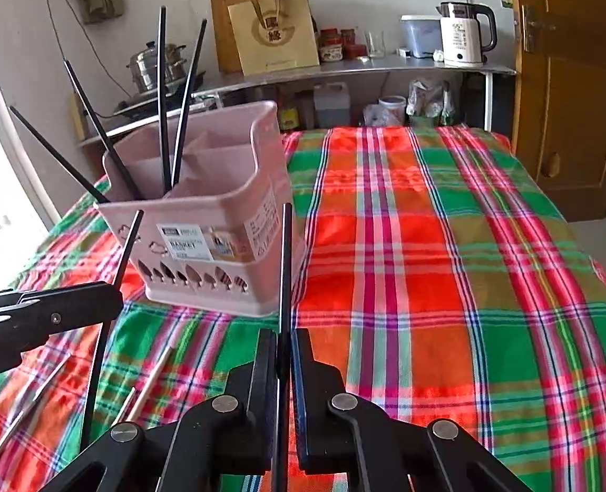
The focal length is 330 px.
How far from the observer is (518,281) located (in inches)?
8.88

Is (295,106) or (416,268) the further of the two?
(295,106)

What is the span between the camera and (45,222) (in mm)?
1121

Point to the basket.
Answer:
(203, 242)

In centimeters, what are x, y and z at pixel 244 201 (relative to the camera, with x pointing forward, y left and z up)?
(19.2, 3.5, 2.7)

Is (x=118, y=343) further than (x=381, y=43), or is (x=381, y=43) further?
(x=381, y=43)

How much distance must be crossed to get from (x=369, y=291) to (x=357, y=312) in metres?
0.02

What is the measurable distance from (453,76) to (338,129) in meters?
1.05

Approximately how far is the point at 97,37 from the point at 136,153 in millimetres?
1633

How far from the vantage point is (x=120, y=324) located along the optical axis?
0.26 metres

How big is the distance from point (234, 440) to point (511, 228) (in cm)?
31.7

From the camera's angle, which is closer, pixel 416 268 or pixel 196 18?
pixel 416 268

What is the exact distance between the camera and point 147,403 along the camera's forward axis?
0.20 meters

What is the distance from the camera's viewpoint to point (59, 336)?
0.26 metres

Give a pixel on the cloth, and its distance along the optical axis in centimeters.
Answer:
[440,299], 22.9 centimeters

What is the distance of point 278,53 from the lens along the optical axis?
1115mm

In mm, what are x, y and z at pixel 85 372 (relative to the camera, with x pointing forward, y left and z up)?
(222, 189, -111)

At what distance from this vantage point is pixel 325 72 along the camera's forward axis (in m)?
1.01

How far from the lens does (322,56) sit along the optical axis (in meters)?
1.18
